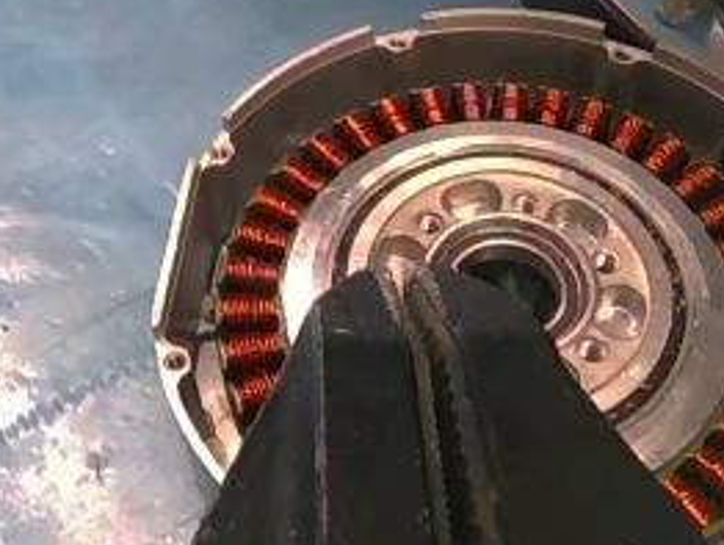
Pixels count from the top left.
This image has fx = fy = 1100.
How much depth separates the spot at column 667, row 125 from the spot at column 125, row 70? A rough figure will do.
3cm.
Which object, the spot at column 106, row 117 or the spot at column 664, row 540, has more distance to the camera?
The spot at column 106, row 117.
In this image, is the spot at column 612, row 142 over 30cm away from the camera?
Nope.
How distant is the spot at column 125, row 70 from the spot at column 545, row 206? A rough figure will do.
9cm.
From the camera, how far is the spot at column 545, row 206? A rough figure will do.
15cm.
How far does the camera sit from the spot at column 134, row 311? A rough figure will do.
17cm.
